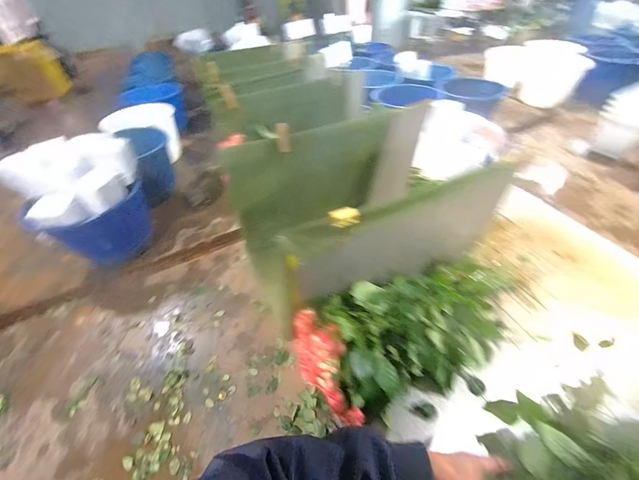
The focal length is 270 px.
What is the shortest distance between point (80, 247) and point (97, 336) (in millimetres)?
580

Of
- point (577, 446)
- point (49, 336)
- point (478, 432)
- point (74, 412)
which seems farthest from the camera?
point (49, 336)

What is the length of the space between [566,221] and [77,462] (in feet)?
7.22

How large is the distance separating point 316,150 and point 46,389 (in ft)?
5.81

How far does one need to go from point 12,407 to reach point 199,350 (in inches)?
32.63

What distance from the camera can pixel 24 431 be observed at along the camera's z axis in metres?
1.18

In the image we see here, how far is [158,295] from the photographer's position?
1.72m

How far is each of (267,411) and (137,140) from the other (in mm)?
1804

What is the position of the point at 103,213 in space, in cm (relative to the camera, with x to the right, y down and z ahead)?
(-131.4, -16.2, 165.0)

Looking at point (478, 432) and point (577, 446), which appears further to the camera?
point (478, 432)

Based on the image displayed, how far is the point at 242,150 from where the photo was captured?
587 millimetres

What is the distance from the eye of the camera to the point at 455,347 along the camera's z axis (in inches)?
22.52

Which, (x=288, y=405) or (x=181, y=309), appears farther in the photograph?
(x=181, y=309)

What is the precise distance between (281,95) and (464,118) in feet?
4.88

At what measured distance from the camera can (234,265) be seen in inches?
74.52

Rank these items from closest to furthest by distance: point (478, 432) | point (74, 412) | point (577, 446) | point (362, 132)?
point (577, 446), point (478, 432), point (362, 132), point (74, 412)

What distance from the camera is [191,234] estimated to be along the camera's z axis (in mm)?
2106

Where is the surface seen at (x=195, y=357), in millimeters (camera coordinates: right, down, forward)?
(-646, 612, 1414)

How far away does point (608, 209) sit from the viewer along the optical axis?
1.84 meters

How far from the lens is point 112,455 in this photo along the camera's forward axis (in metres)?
1.16

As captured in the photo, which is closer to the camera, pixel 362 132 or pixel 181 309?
pixel 362 132

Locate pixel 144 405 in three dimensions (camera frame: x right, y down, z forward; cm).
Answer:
(-82.6, 78.4, 128.6)

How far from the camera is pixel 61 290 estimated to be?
180.7 centimetres
